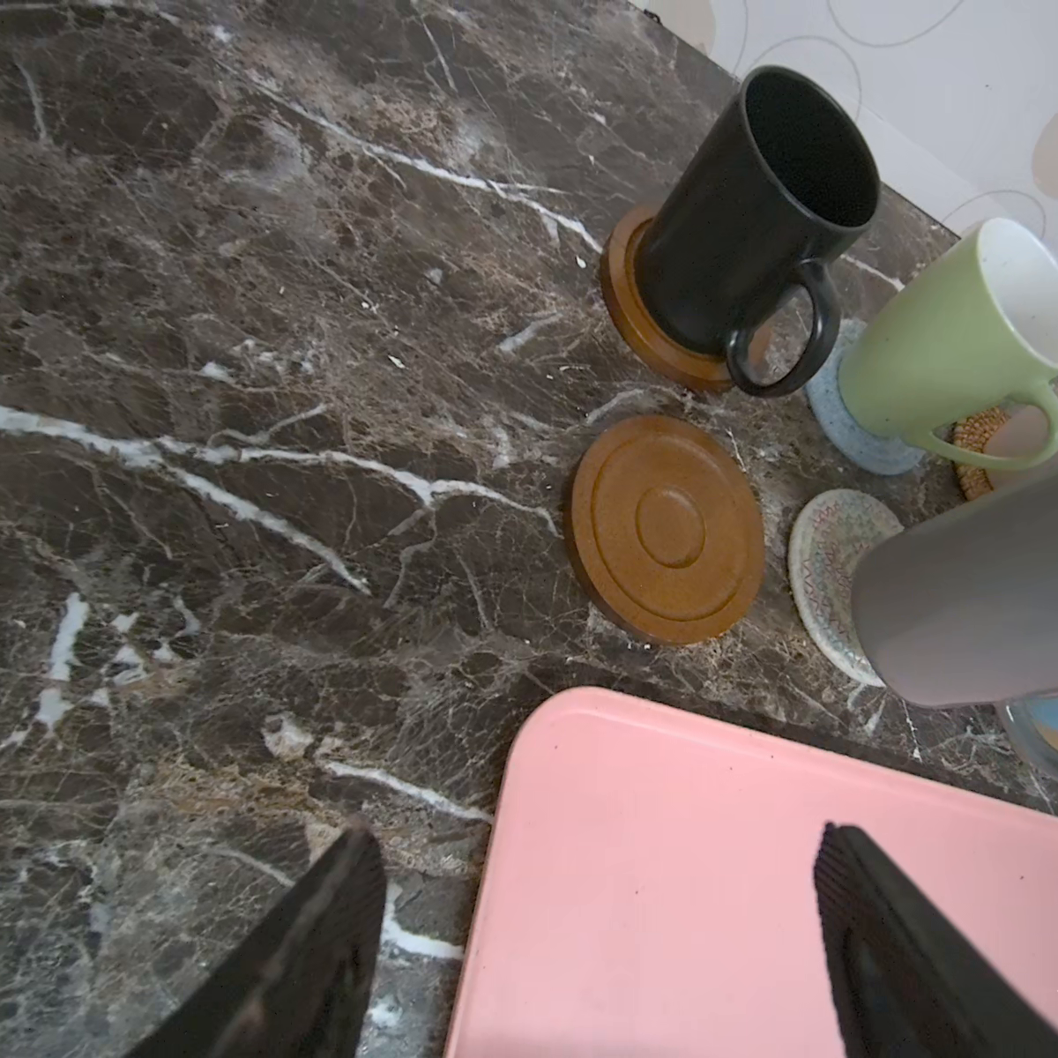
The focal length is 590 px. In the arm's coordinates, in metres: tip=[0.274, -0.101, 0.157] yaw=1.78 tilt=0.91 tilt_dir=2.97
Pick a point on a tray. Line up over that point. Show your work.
Tray: pixel (769, 916)
Going straight down, the gripper lands at: (428, 808)
Gap right in the image ≈ 0.152 m
Gap up in the image ≈ -0.046 m
Image right, in the arm's axes = (cos(yaw), sin(yaw)) = (cos(1.78), sin(1.78)) = (-0.208, 0.978)
Image up, in the arm's axes = (-sin(yaw), cos(yaw)) = (-0.978, -0.208)
Move = gap right * image right + gap up * image up = 0.152 * (-0.208, 0.978) + (-0.046) * (-0.978, -0.208) = (0.013, 0.158) m
New position = tip + move = (0.274, -0.101) + (0.013, 0.158) = (0.287, 0.057) m
Length of the move = sqrt(0.013^2 + 0.158^2) = 0.159 m
Lined up before the move (within 0.02 m)? 0.159 >= 0.02, so no
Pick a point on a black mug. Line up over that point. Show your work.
Black mug: pixel (750, 210)
Going straight down, the gripper lands at: (428, 808)
Gap right in the image ≈ 0.097 m
Gap up in the image ≈ 0.223 m
Image right, in the arm's axes = (cos(yaw), sin(yaw)) = (cos(1.78), sin(1.78)) = (-0.208, 0.978)
Image up, in the arm's axes = (-sin(yaw), cos(yaw)) = (-0.978, -0.208)
Move = gap right * image right + gap up * image up = 0.097 * (-0.208, 0.978) + 0.223 * (-0.978, -0.208) = (-0.238, 0.048) m
New position = tip + move = (0.274, -0.101) + (-0.238, 0.048) = (0.036, -0.053) m
Length of the move = sqrt((-0.238)^2 + 0.048^2) = 0.243 m
Lined up before the move (within 0.02 m)? 0.243 >= 0.02, so no
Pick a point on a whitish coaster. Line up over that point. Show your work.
Whitish coaster: pixel (827, 559)
Going straight down, the gripper lands at: (428, 808)
Gap right in the image ≈ 0.207 m
Gap up in the image ≈ 0.114 m
Image right, in the arm's axes = (cos(yaw), sin(yaw)) = (cos(1.78), sin(1.78)) = (-0.208, 0.978)
Image up, in the arm's axes = (-sin(yaw), cos(yaw)) = (-0.978, -0.208)
Move = gap right * image right + gap up * image up = 0.207 * (-0.208, 0.978) + 0.114 * (-0.978, -0.208) = (-0.155, 0.179) m
New position = tip + move = (0.274, -0.101) + (-0.155, 0.179) = (0.119, 0.078) m
Length of the move = sqrt((-0.155)^2 + 0.179^2) = 0.237 m
Lined up before the move (within 0.02 m)? 0.237 >= 0.02, so no
